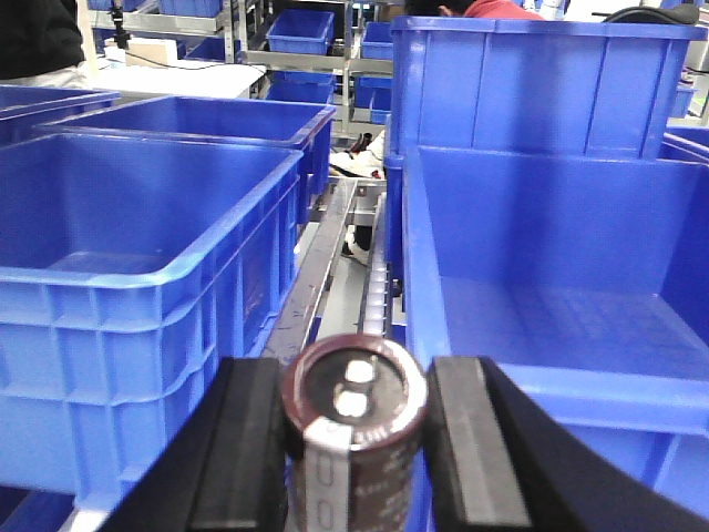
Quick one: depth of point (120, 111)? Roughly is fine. Approx. 32 inches.
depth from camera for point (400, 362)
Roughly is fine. Approx. 4 inches.
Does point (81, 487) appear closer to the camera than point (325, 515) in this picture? No.
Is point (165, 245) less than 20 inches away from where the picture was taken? No.
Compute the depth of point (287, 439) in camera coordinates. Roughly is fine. Approx. 4 inches.
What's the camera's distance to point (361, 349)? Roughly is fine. Approx. 4 inches.
